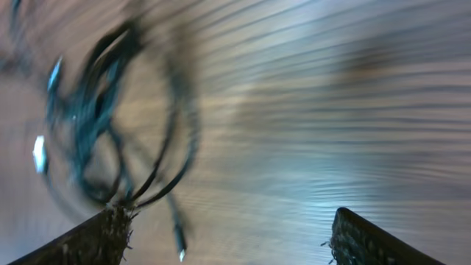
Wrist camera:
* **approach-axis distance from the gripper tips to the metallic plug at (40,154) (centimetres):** 18
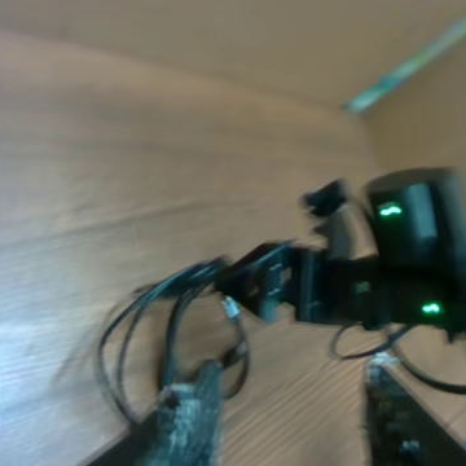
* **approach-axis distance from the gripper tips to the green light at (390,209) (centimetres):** 21
